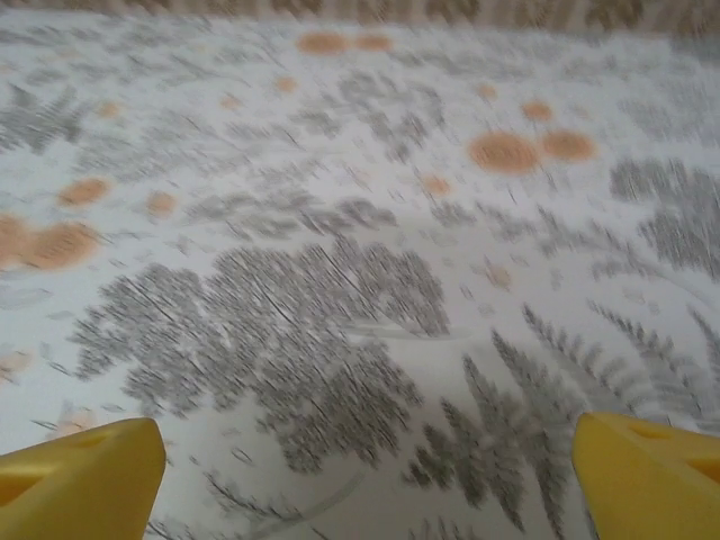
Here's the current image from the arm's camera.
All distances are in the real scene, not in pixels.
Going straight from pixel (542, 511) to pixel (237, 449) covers 10.4 cm.
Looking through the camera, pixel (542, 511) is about 14.0 cm away.
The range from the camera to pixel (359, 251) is 21.0 cm.
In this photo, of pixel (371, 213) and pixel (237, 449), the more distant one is pixel (371, 213).
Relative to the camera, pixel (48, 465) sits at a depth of 7.1 cm.
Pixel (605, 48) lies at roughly 34.5 cm from the camera.
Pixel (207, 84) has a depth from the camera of 30.6 cm.
